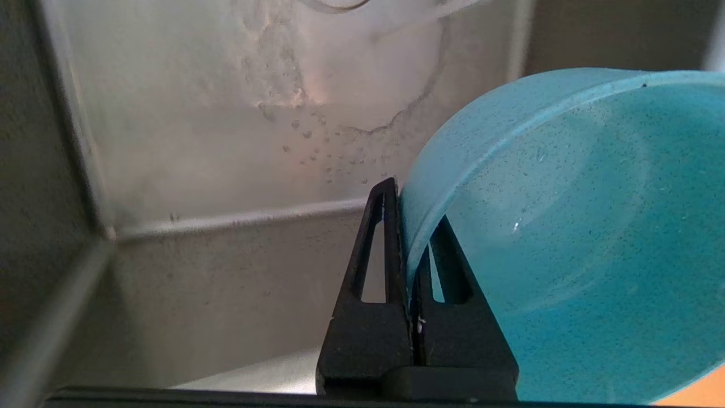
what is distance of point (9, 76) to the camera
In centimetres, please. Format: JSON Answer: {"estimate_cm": 24.3}
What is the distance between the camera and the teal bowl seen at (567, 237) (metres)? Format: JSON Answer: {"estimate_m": 0.152}
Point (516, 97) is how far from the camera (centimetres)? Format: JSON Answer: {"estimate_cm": 9.7}
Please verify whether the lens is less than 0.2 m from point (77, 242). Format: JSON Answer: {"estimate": false}
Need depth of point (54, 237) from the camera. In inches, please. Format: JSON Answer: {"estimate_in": 10.6}
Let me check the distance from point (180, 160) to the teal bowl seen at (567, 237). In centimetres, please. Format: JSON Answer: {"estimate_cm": 32.3}
